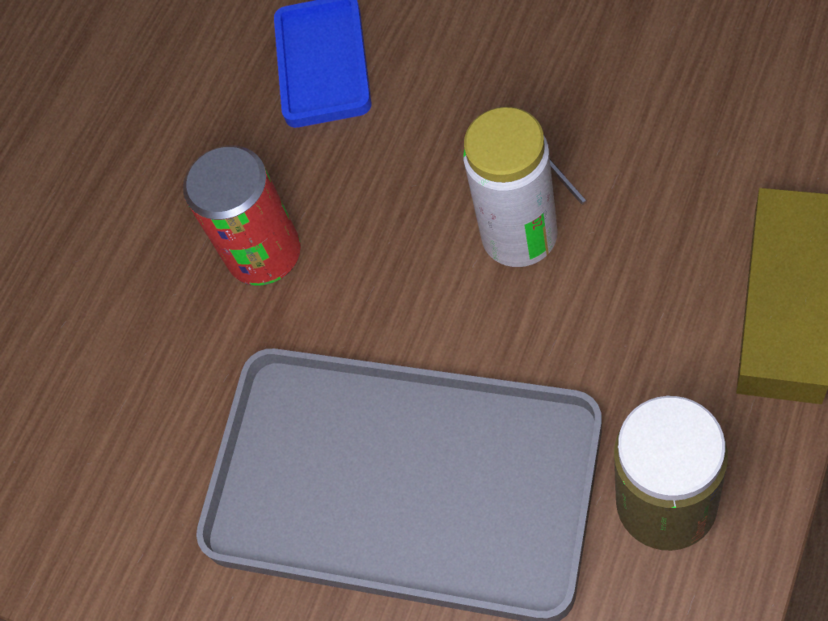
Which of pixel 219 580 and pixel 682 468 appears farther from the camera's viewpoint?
pixel 219 580

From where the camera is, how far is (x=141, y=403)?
103.8cm

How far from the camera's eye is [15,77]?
3.960 ft

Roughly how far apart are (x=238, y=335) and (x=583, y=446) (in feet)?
0.984

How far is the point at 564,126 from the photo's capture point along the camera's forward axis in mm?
1089

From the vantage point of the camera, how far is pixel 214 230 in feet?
3.223

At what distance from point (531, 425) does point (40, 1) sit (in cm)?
65.9

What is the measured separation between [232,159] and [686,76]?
0.400 meters

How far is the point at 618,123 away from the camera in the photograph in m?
1.082

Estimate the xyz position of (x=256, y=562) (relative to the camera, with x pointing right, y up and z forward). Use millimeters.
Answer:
(-117, -187, 942)

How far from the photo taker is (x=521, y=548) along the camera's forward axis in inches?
36.80

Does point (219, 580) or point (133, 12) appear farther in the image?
point (133, 12)

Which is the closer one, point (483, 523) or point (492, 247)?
point (483, 523)

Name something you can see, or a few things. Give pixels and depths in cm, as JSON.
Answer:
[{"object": "tray", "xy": [405, 483], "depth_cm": 97.0}, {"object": "can", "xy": [242, 214], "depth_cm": 96.3}]

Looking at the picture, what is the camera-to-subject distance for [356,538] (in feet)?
3.141

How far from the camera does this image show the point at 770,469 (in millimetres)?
934

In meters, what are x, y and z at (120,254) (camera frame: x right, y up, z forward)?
(-0.255, 0.049, 1.103)

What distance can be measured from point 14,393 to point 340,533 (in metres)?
0.312
